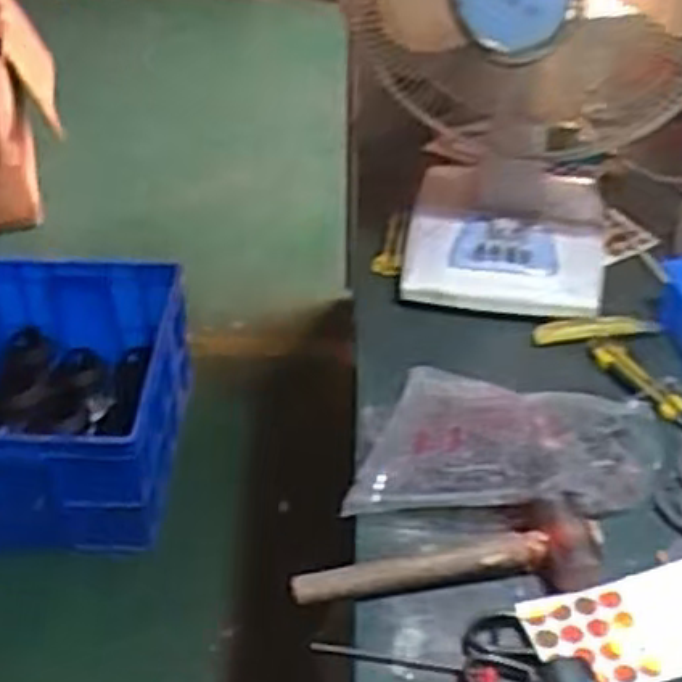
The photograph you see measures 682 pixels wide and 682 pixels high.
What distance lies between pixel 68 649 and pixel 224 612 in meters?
0.270

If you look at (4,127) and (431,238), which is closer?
(431,238)

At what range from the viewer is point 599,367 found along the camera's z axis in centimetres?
119.9

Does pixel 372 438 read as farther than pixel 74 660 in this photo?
No

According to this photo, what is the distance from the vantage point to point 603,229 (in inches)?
53.82

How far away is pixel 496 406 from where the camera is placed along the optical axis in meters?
1.050

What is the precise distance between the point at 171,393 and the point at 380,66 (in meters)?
0.878

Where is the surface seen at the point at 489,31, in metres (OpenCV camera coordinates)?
(0.147, -0.303, 1.074)

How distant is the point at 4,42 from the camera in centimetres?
270.1

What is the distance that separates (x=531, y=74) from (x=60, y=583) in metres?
1.228

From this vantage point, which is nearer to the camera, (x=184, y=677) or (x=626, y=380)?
(x=626, y=380)

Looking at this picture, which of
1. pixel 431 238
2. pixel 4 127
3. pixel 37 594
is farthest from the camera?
pixel 4 127

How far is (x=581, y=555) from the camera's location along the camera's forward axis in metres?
0.927

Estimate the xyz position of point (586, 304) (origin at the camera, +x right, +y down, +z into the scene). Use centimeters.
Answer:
(28.8, -4.2, 125.4)

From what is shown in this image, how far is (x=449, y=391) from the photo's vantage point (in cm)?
110.9

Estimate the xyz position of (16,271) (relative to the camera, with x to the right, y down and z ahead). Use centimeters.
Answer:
(-64.9, -13.8, 217.7)

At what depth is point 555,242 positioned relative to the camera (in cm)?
130.0

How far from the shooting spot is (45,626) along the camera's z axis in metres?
1.800

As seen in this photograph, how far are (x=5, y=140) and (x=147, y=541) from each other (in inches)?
44.88

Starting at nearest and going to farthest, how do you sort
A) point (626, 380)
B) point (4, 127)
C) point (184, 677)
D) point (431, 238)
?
point (626, 380) < point (431, 238) < point (184, 677) < point (4, 127)

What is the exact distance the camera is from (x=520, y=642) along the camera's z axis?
2.916 feet

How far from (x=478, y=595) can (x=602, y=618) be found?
11.0cm

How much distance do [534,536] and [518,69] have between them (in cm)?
48.6
